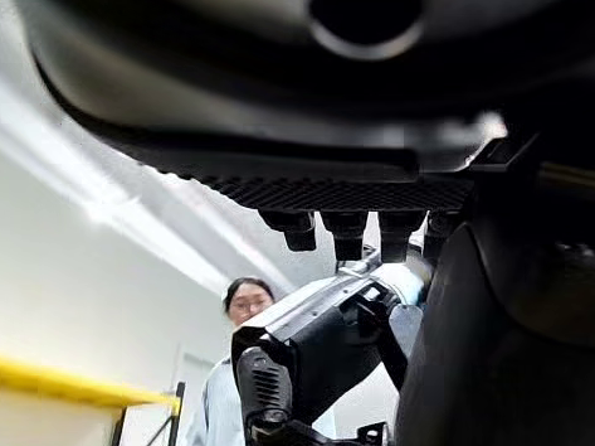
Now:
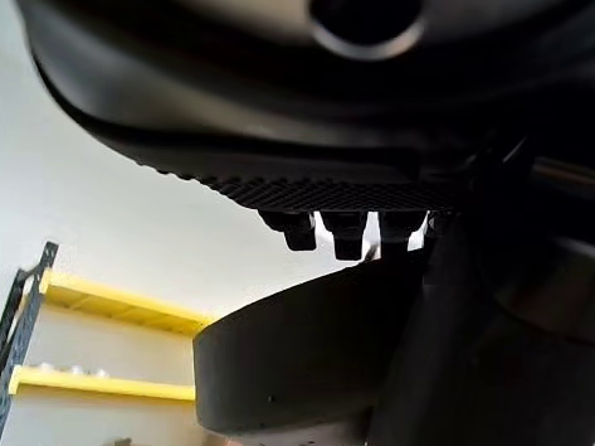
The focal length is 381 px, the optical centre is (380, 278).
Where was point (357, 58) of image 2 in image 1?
on the gripper
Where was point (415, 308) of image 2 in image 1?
on the gripper
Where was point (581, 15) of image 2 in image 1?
on the gripper
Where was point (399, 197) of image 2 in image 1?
on the gripper
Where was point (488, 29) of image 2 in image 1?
on the gripper
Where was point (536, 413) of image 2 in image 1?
on the gripper
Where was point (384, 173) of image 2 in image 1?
on the gripper
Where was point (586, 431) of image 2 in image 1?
on the gripper
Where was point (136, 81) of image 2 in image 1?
on the gripper
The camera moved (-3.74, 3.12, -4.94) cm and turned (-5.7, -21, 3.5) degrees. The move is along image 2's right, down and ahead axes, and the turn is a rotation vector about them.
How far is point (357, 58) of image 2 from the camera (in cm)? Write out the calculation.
Same point in image 1: it moves with the camera, so can't triangulate
Depth: about 5.3 cm
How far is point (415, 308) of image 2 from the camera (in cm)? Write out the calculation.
Same point in image 1: it moves with the camera, so can't triangulate
Depth: about 8.1 cm
